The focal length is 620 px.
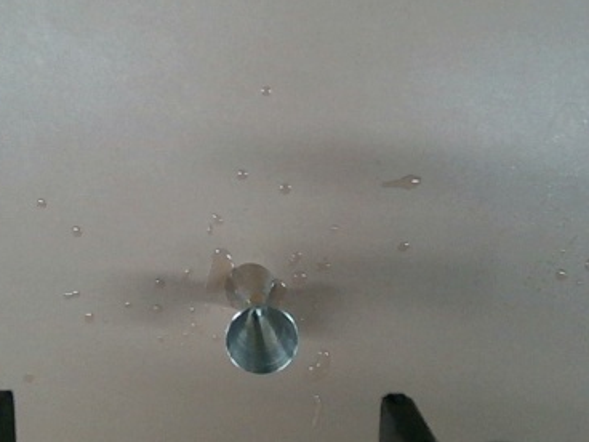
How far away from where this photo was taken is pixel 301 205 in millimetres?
510

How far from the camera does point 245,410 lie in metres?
0.536

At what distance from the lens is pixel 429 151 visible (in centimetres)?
51.7

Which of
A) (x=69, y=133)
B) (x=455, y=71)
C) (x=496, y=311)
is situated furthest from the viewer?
(x=496, y=311)

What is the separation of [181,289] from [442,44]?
289 millimetres

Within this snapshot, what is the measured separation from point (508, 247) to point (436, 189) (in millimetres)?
81

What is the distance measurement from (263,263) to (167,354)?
0.112m

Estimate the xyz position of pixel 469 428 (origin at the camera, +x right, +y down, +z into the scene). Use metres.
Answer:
(0.153, 0.182, 0.568)

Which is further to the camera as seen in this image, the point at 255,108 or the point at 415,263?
the point at 415,263

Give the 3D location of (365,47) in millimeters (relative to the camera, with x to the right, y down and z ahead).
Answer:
(56, -138, 494)

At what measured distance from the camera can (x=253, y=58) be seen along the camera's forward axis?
48.3cm

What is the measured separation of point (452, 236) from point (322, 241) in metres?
0.109

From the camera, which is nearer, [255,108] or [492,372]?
[255,108]

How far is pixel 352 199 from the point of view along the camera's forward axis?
0.515 m

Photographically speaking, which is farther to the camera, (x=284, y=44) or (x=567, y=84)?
(x=567, y=84)

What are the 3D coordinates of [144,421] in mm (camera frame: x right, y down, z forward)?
(-128, 171, 526)

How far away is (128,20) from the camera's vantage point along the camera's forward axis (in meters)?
0.464

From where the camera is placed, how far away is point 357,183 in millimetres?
513

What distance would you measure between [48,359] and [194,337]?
0.403ft

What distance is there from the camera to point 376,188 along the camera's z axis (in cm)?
51.6

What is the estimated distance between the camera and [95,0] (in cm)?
45.8

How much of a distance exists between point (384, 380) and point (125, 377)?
0.221 metres

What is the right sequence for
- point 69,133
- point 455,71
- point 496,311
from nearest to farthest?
point 69,133, point 455,71, point 496,311
